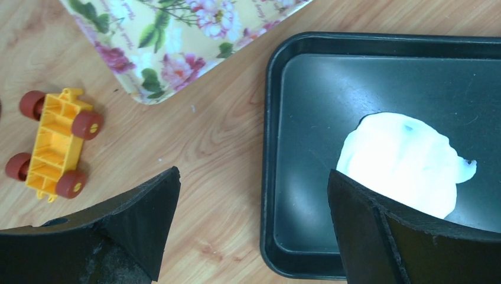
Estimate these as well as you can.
**Question:** To drag the black tray at 343,76 toward the centre of the photo, which way should it be pulled, right or left?
**Answer:** left

**Question:** If the photo were rotated 180 degrees, which side would the black tray at 343,76 end up on, left or right?
**Answer:** left

